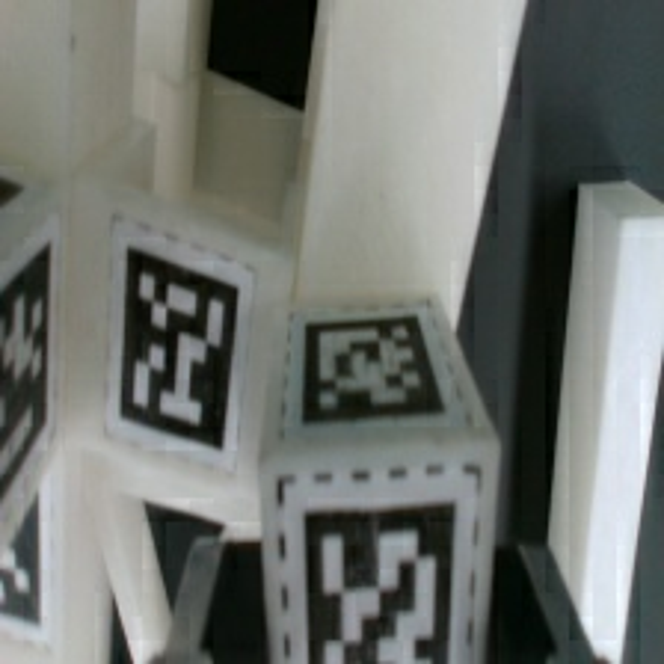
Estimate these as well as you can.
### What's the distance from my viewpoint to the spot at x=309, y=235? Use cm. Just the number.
10.6

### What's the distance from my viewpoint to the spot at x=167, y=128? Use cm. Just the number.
14.5

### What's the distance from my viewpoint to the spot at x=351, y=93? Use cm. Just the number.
10.0

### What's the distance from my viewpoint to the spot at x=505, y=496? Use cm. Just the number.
21.9

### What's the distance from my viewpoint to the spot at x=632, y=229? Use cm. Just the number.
16.1

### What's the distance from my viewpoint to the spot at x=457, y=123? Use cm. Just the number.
10.1

